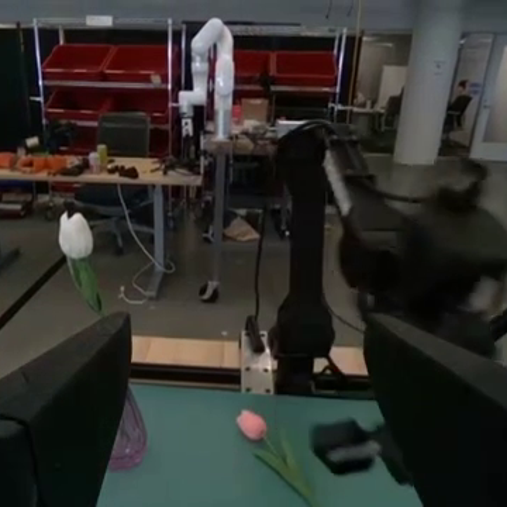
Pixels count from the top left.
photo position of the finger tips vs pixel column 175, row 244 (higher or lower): lower
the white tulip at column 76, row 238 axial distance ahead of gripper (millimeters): 328
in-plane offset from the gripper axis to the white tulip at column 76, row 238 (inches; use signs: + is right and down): -5.7, 3.1
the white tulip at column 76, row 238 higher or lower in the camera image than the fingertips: higher
